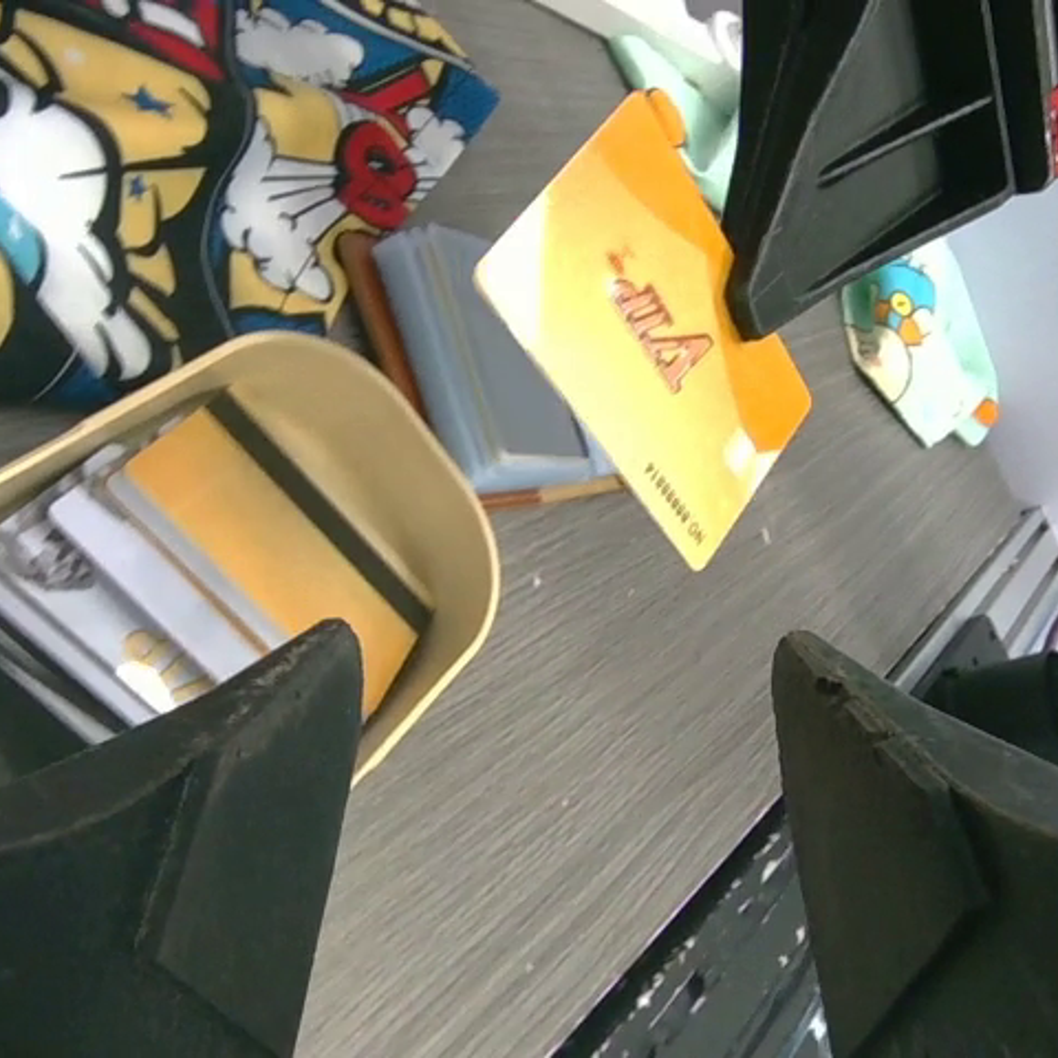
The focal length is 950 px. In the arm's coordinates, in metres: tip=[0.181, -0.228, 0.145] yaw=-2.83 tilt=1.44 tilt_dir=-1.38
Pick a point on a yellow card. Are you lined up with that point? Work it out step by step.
Yellow card: at (602, 276)
Spot straight below the gripper: (203, 801)
Gap right in the image ~ -0.002 m
Gap up in the image ~ 0.070 m
Image right, in the arm's axes = (cos(yaw), sin(yaw)) = (cos(-2.83), sin(-2.83)) = (-0.952, -0.307)
Image up, in the arm's axes = (-sin(yaw), cos(yaw)) = (0.307, -0.952)
Move = gap right * image right + gap up * image up = -0.002 * (-0.952, -0.307) + 0.070 * (0.307, -0.952) = (0.023, -0.066) m
New position = tip + move = (0.181, -0.228) + (0.023, -0.066) = (0.204, -0.294) m
Length of the move = sqrt(0.023**2 + (-0.066)**2) = 0.070 m
Lined up (within 0.02 m)? 0.070 >= 0.02, so no
